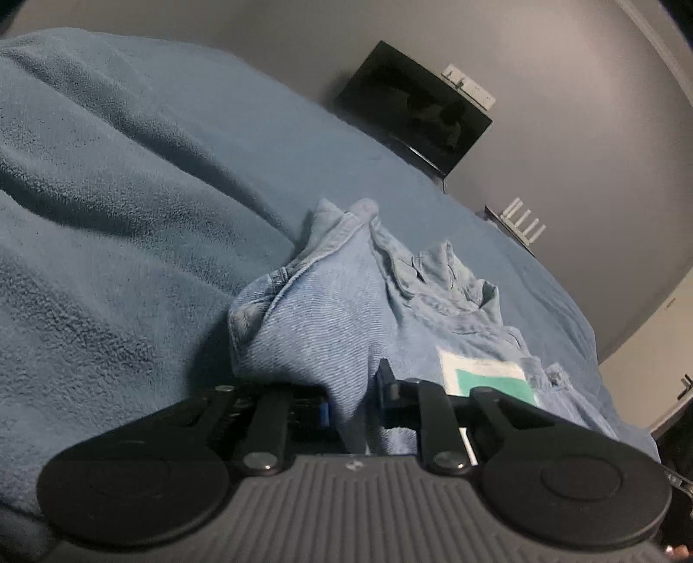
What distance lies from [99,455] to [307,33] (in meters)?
2.22

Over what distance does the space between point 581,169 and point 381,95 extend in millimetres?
1358

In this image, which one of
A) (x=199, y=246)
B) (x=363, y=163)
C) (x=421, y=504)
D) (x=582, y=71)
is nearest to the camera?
(x=421, y=504)

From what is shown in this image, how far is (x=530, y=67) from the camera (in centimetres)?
141.5

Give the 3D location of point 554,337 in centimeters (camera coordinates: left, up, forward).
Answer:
(-53.0, -12.2, 72.2)

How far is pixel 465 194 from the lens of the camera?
1.84 metres

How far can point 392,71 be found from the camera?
1499 mm

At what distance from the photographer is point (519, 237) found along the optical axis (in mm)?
1879

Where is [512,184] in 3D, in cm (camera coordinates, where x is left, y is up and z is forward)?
(-99.7, 65.8, 176.2)

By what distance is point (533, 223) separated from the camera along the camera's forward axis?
182.3 centimetres

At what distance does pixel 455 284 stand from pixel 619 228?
2171 mm

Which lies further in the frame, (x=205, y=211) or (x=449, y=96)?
(x=449, y=96)

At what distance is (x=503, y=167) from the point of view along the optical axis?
5.678 ft

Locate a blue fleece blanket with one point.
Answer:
(130, 182)

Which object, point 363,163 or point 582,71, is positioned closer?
point 363,163

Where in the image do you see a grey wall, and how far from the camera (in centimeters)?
[562, 130], 153.9 centimeters

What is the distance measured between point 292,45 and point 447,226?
5.690 feet

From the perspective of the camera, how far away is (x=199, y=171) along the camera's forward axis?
23.4 cm

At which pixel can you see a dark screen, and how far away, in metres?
[415,108], 1.596 metres

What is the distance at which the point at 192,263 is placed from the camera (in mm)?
195
